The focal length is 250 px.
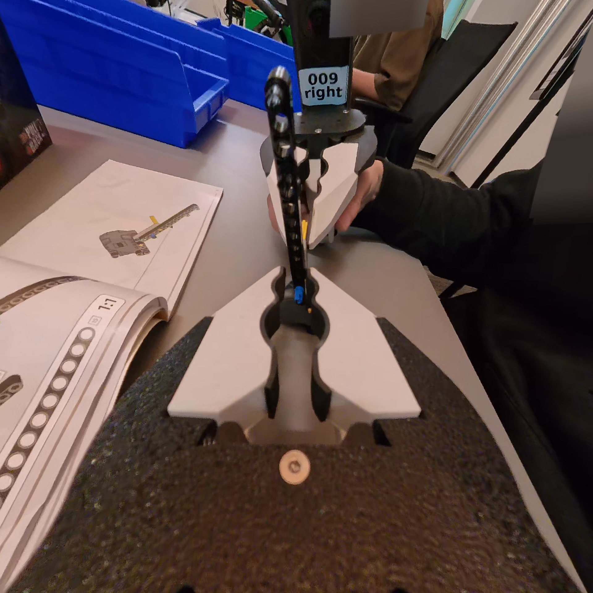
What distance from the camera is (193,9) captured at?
311.2 centimetres

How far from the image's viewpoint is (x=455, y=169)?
3.359 meters

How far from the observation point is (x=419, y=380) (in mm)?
72

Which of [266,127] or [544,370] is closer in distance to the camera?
[544,370]

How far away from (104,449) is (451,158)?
14.227 ft

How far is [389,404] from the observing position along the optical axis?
0.216ft

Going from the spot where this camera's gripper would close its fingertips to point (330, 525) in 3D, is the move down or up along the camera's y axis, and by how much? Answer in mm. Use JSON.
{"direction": "down", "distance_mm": 54}

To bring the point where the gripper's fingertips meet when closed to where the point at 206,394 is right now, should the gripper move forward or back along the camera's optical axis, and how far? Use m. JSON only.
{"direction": "back", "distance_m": 0.084}

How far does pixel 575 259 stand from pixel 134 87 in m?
0.506

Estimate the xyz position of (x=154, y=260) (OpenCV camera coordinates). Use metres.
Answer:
(-0.122, -0.031, 0.213)

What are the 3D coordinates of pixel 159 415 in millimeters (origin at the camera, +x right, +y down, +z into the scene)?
(-35, 30, 63)

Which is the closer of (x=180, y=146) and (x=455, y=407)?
(x=455, y=407)

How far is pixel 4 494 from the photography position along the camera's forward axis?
0.340 ft

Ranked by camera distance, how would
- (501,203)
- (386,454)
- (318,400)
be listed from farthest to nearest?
(501,203) → (318,400) → (386,454)

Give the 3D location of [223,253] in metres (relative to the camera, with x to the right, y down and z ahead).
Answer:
(-0.072, -0.042, 0.245)

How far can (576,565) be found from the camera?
0.570 ft

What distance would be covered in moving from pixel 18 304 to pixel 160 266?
0.311 feet

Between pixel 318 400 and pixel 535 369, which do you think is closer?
pixel 318 400

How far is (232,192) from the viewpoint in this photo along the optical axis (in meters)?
0.316

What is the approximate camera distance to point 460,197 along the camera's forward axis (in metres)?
0.320

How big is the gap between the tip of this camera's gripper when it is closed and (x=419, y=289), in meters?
0.206

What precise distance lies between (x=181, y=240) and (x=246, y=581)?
24.4 cm

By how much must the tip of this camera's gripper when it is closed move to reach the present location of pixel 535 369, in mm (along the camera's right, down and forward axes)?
(224, 83, 81)

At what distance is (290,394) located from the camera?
0.577 ft

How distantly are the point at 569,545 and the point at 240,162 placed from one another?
1.670ft

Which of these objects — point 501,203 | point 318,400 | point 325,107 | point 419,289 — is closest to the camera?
point 318,400

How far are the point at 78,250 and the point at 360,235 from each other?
30.0cm
